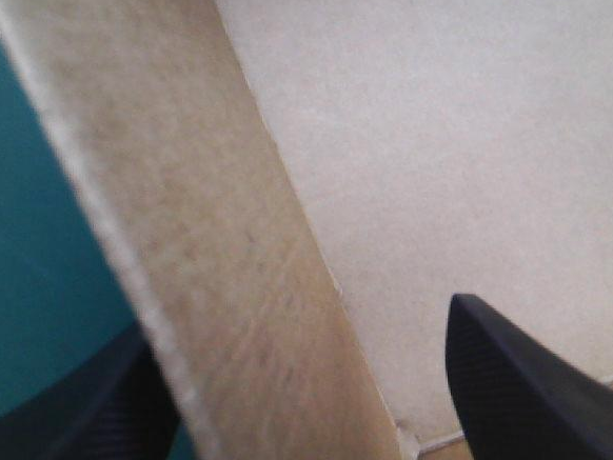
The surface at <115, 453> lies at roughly 0.083 m from the camera.
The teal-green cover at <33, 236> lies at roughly 0.171 m from the camera.
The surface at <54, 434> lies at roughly 0.070 m from the camera.
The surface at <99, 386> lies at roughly 0.083 m from the camera.
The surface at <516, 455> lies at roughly 0.087 m from the camera.
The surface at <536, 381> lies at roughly 0.082 m from the camera.
